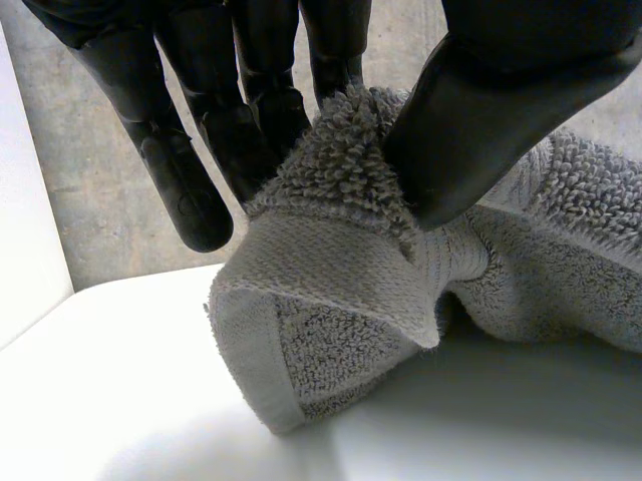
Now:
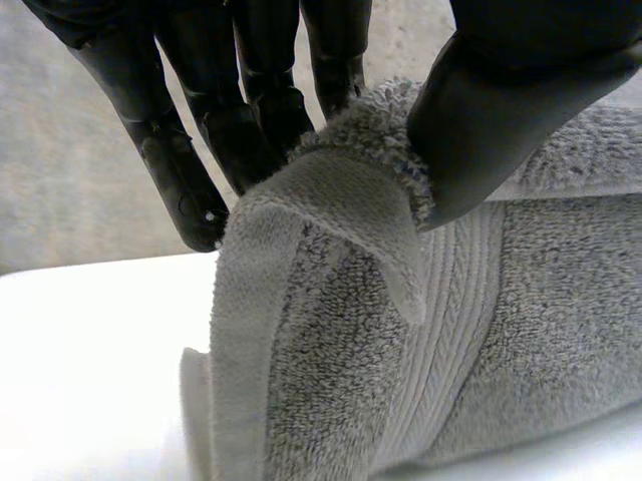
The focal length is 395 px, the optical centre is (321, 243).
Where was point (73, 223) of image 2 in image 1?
[154, 229]
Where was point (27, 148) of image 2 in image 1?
[106, 153]
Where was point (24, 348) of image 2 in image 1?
[104, 363]
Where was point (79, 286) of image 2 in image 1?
[163, 294]
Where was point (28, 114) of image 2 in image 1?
[105, 117]
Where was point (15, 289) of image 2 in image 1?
[101, 300]
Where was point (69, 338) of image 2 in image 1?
[151, 351]
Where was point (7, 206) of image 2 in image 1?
[91, 216]
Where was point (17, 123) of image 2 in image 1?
[95, 128]
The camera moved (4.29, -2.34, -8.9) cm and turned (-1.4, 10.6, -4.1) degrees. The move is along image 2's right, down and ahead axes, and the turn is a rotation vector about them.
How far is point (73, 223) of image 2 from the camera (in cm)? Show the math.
In image 1: (154, 229)
Lens distortion: small
Corrected for the turn = (154, 229) rotated by (1.4, -10.6, 4.1) degrees = (61, 201)
Disparity in y = 201 - 223 = -22 px
Pixels from centre = 201 - 243 = -42 px
Depth = (focal length · move down - pixels from centre · move ahead) / disparity = (395 · (-2.34) - (-42) · (-8.9)) / (-22) = (-924.3 - 373.8) / (-22) = -1298.1 / (-22) = 59.0 cm
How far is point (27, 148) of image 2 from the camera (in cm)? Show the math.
In image 1: (106, 153)
Lens distortion: small
Corrected for the turn = (106, 153) rotated by (1.4, -10.6, 4.1) degrees = (6, 110)
Disparity in y = 110 - 148 = -38 px
Pixels from centre = 110 - 243 = -133 px
Depth = (focal length · move down - pixels from centre · move ahead) / disparity = (395 · (-2.34) - (-133) · (-8.9)) / (-38) = (-924.3 - 1183.7) / (-38) = -2108 / (-38) = 55.5 cm
